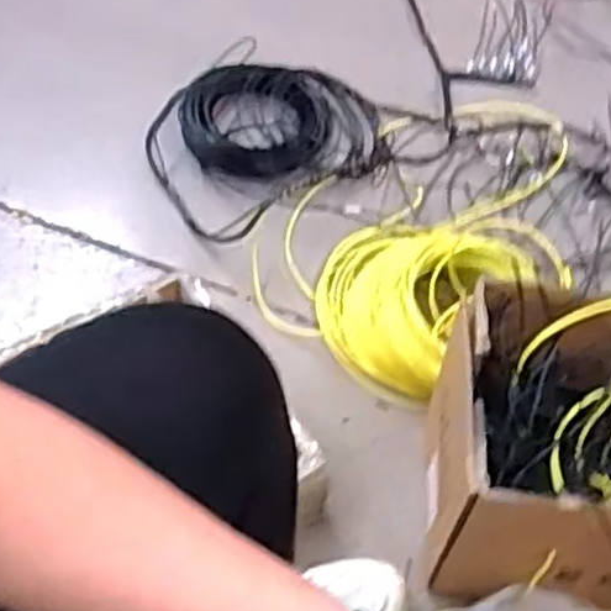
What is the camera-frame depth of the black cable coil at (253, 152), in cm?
117.0
